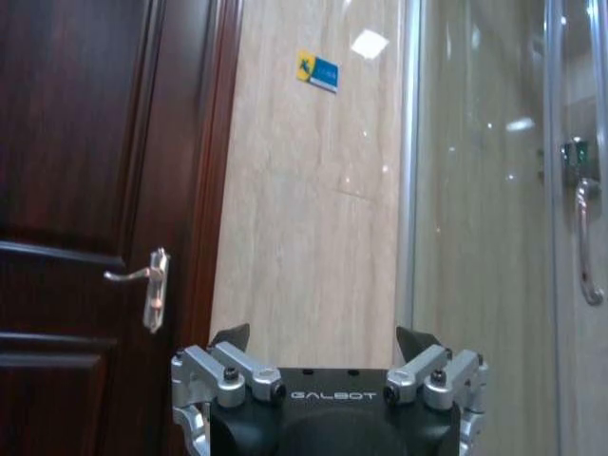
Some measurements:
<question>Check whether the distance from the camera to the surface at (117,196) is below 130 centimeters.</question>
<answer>Yes.</answer>
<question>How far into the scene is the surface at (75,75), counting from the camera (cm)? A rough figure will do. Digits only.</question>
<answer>69</answer>
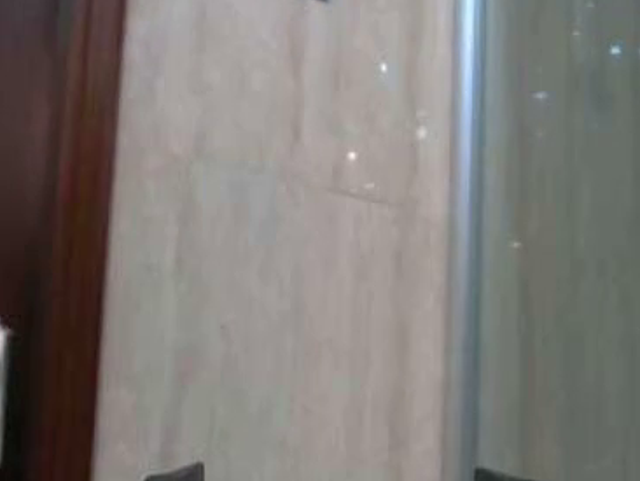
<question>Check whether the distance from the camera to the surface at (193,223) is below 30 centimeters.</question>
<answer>No.</answer>
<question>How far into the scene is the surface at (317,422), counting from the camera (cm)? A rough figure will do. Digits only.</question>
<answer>74</answer>
